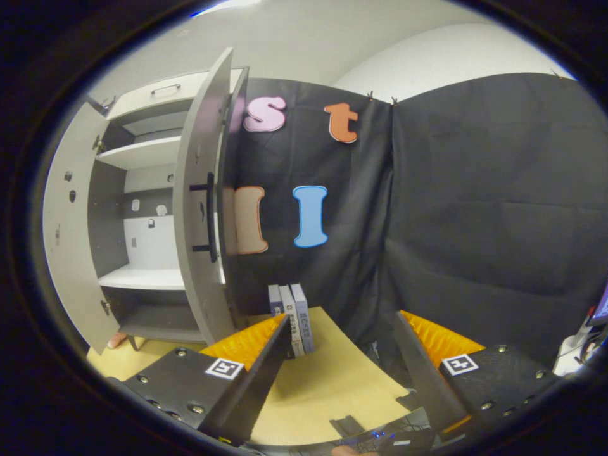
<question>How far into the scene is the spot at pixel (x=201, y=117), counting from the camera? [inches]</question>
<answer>9.9</answer>
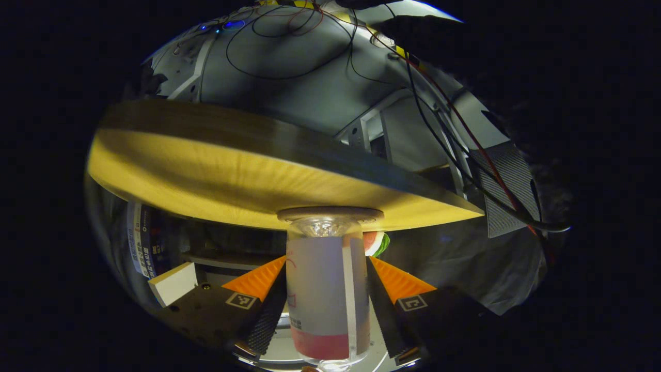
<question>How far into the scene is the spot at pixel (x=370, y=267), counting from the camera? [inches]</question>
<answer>4.9</answer>
